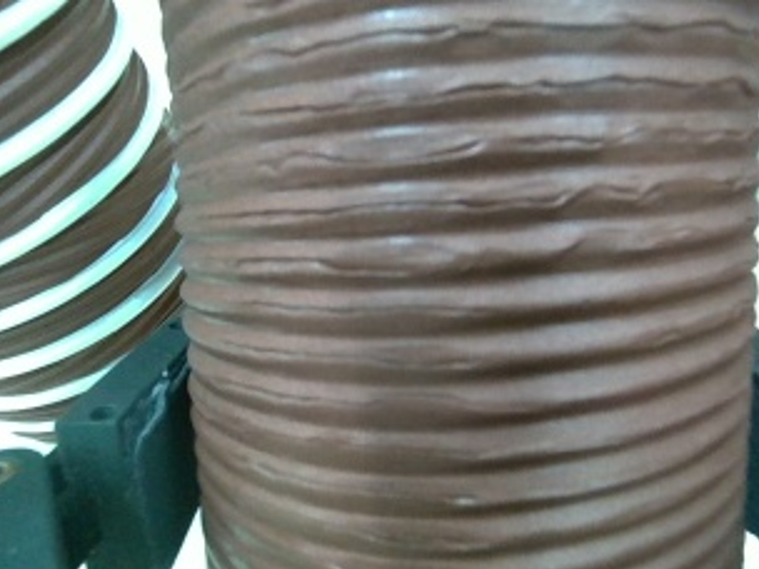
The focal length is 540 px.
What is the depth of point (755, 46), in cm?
5.8
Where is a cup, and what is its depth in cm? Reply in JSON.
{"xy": [468, 310], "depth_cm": 5.0}
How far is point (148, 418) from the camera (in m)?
0.067
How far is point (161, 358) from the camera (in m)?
0.076
